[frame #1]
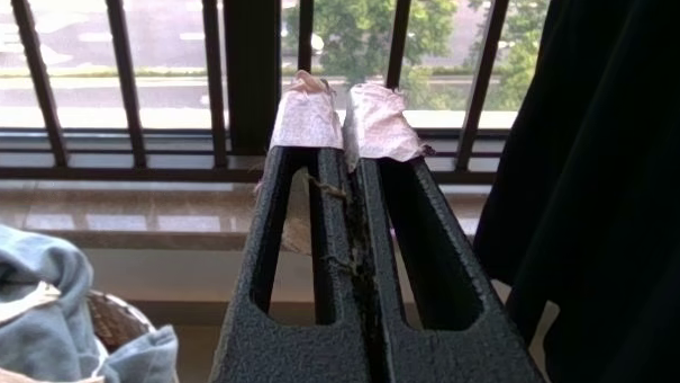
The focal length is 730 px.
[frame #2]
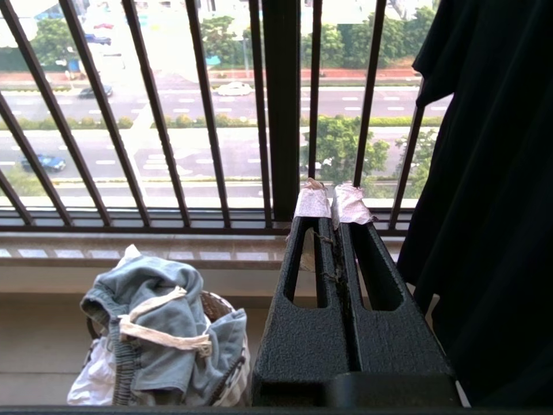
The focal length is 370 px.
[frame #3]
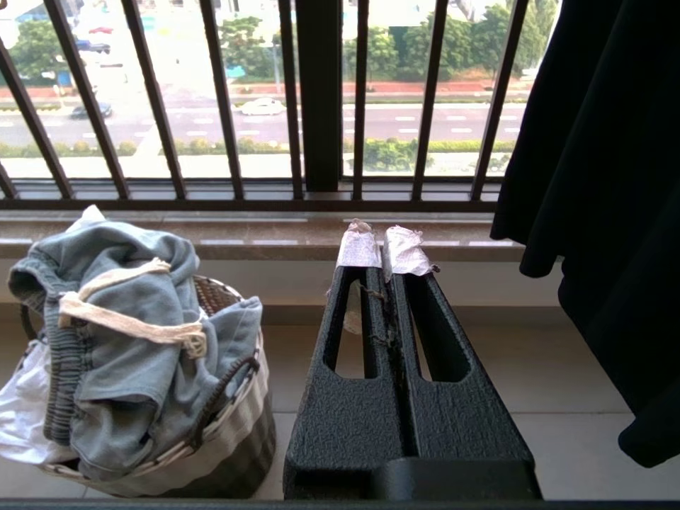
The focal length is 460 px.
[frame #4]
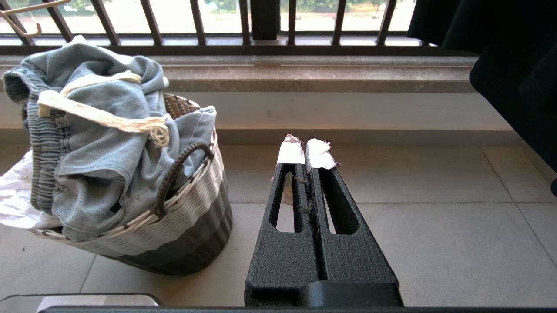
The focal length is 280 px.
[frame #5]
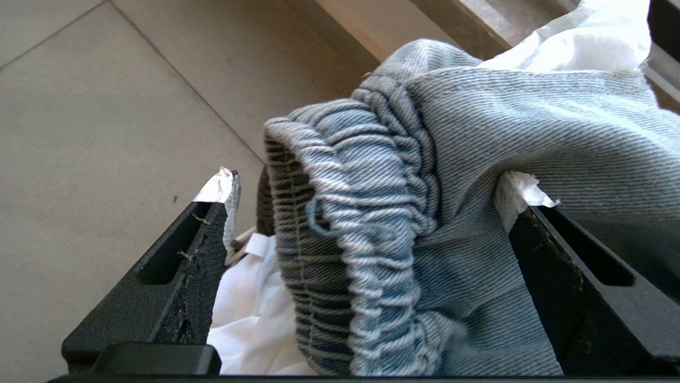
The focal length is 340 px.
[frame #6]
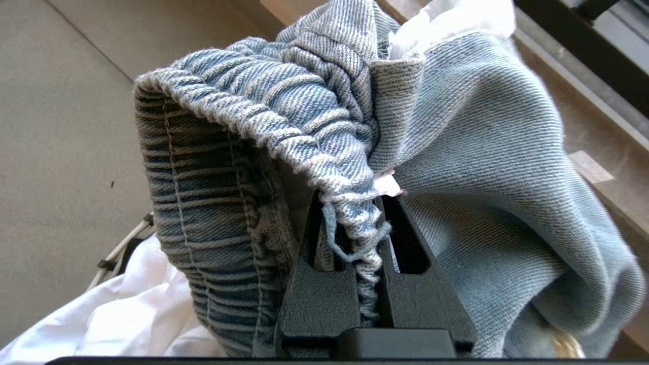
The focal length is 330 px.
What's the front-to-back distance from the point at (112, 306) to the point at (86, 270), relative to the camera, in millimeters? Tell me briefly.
Looks like 322 mm.
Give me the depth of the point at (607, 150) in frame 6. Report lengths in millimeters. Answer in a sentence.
The point at (607, 150) in frame 6 sits about 361 mm away.
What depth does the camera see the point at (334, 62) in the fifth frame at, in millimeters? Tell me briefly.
650 mm.
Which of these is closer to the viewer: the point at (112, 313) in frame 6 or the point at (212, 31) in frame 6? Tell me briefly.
Going with the point at (112, 313) in frame 6.
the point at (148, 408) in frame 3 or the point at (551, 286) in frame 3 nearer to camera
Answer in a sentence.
The point at (148, 408) in frame 3 is nearer.
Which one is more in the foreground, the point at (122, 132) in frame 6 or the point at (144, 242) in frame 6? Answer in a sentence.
The point at (144, 242) in frame 6 is closest.
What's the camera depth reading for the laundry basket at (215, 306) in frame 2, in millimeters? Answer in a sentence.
Its depth is about 961 mm.
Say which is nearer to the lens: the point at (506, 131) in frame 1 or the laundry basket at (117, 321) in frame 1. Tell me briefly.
the laundry basket at (117, 321) in frame 1
